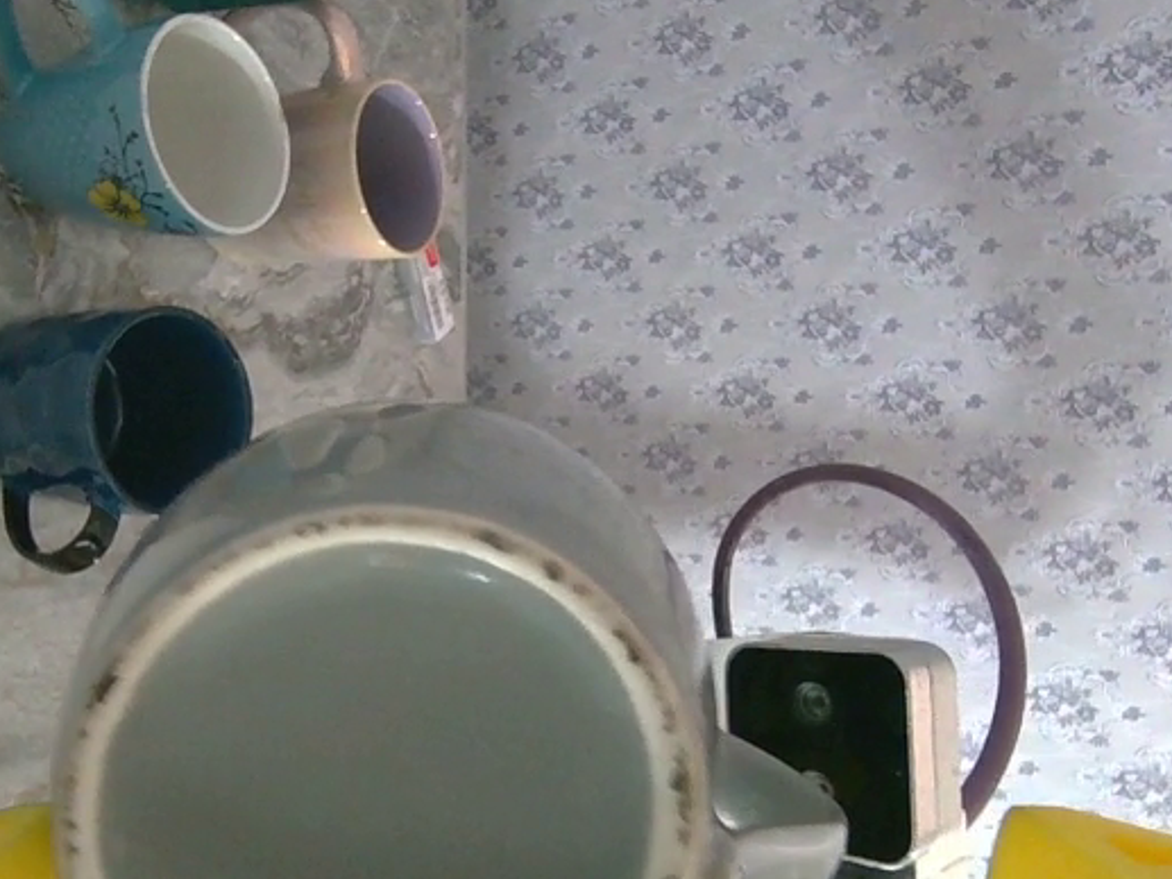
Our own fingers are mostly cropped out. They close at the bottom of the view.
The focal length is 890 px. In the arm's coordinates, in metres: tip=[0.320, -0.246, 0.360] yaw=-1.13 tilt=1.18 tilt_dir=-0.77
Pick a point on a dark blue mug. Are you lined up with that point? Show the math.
Dark blue mug: pixel (125, 420)
Going straight down, the gripper lands at: (545, 856)
Gap right in the picture ≈ 0.232 m, after correcting for the viewing angle (in raw pixels, the point is left of the landing spot)
Gap up in the picture ≈ 0.046 m
Picture right, in the arm's axes = (cos(yaw), sin(yaw)) = (cos(-1.13), sin(-1.13)) = (0.427, -0.904)
Picture up, in the arm's axes = (-sin(yaw), cos(yaw)) = (0.904, 0.427)
Move = gap right * picture right + gap up * picture up = 0.232 * (0.427, -0.904) + 0.046 * (0.904, 0.427) = (0.141, -0.190) m
Target = tip + move = (0.320, -0.246) + (0.141, -0.190) = (0.461, -0.436) m
Length of the move = sqrt(0.141^2 + (-0.190)^2) = 0.237 m
Lined up (within 0.02 m)? 0.237 >= 0.02, so no
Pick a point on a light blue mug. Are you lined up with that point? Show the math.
Light blue mug: pixel (137, 139)
Going straight down, the gripper lands at: (545, 856)
Gap right in the picture ≈ 0.171 m, after correcting for the viewing angle (in raw pixels, the point is left of the landing spot)
Gap up in the picture ≈ 0.150 m
Picture right, in the arm's axes = (cos(yaw), sin(yaw)) = (cos(-1.13), sin(-1.13)) = (0.427, -0.904)
Picture up, in the arm's axes = (-sin(yaw), cos(yaw)) = (0.904, 0.427)
Move = gap right * picture right + gap up * picture up = 0.171 * (0.427, -0.904) + 0.150 * (0.904, 0.427) = (0.209, -0.091) m
Target = tip + move = (0.320, -0.246) + (0.209, -0.091) = (0.529, -0.337) m
Length of the move = sqrt(0.209^2 + (-0.091)^2) = 0.228 m
Lined up (within 0.02 m)? 0.228 >= 0.02, so no
